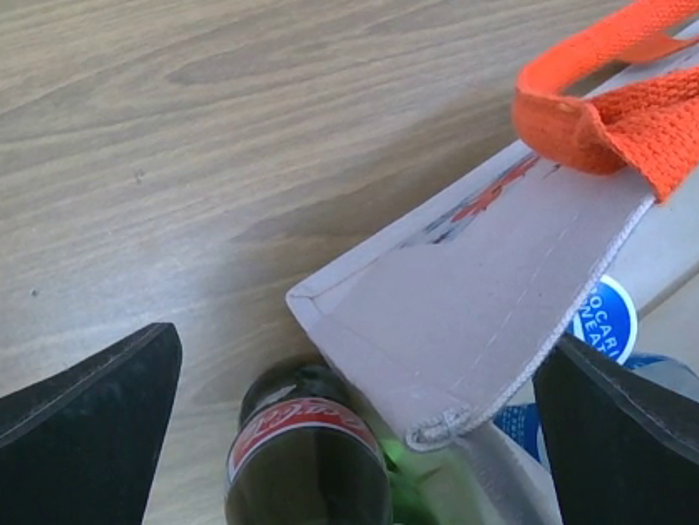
Of pixel (691, 102) and pixel (614, 7), nearest the camera position is pixel (691, 102).
The vector from pixel (223, 377) to pixel (564, 403) has a length of 26.3 cm.
Pixel (5, 492) appears at a camera distance of 8.4 cm.
